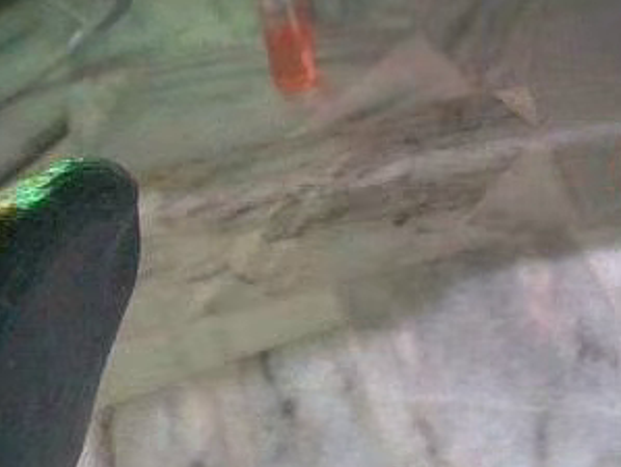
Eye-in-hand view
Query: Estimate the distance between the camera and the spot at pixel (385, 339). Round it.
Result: ~99 centimeters
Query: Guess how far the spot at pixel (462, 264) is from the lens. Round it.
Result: ~105 centimeters
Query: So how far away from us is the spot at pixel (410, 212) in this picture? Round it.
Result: ~113 centimeters
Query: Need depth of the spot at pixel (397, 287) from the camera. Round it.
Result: ~104 centimeters
